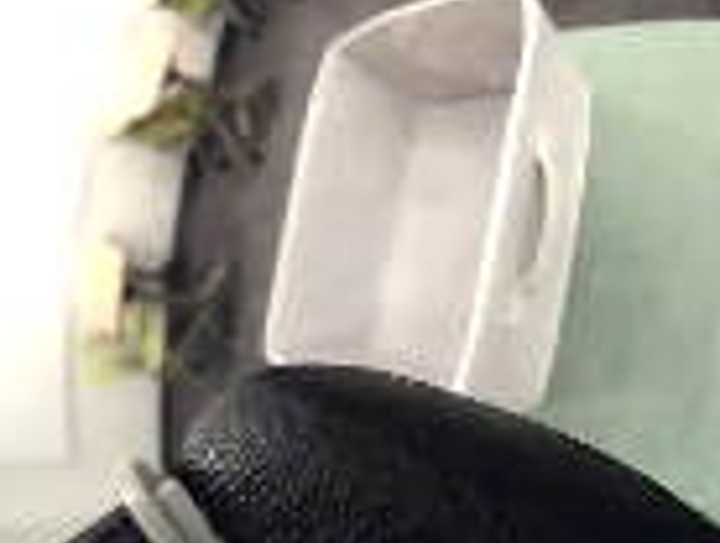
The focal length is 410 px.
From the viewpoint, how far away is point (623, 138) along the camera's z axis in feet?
1.093

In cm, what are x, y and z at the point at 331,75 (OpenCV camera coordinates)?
(-3.0, -19.6, 37.6)

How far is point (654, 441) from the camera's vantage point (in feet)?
0.954

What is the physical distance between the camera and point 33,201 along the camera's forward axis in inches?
74.02

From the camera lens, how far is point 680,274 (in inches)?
11.49

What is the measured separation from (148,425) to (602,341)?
2.845m

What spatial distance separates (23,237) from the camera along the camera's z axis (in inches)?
73.40

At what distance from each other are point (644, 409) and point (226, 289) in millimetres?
1961

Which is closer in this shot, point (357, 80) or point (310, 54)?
point (357, 80)

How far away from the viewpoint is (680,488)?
10.54 inches

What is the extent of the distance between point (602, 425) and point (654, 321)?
107 mm

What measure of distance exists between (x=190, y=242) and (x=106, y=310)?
72.3cm

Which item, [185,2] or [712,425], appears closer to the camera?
[712,425]

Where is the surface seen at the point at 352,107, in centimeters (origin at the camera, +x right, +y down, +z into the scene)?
(-0.9, -17.2, 40.1)

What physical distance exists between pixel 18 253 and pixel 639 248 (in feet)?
8.691

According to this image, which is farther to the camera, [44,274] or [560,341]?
[44,274]

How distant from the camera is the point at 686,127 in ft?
0.954

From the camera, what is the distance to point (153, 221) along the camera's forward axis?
2.424 meters

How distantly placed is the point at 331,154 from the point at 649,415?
1.291ft

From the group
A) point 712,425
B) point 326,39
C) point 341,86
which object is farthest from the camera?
point 326,39

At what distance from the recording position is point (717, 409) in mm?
258

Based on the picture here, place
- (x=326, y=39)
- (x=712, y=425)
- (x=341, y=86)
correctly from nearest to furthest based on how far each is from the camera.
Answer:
(x=712, y=425), (x=341, y=86), (x=326, y=39)

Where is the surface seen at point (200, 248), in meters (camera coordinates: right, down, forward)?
(-0.924, -0.127, 2.269)
